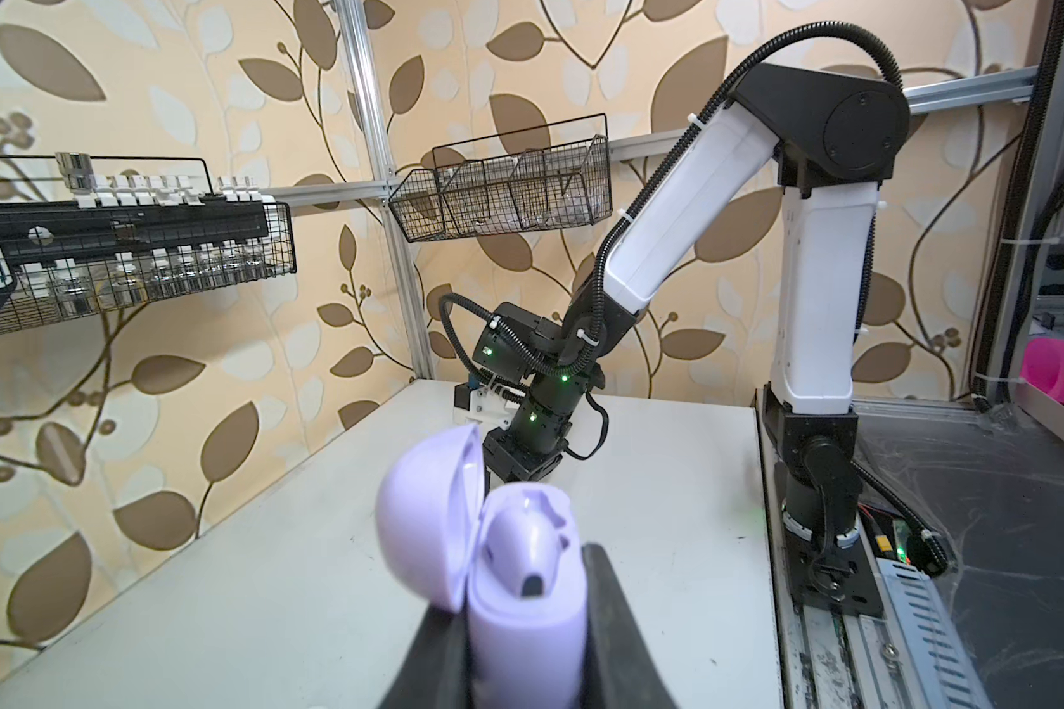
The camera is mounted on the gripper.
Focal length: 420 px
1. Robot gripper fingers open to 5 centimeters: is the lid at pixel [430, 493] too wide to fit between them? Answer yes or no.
No
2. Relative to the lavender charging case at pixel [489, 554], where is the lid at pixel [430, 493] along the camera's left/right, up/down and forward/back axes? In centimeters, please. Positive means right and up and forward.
-1.1, 1.2, -0.2
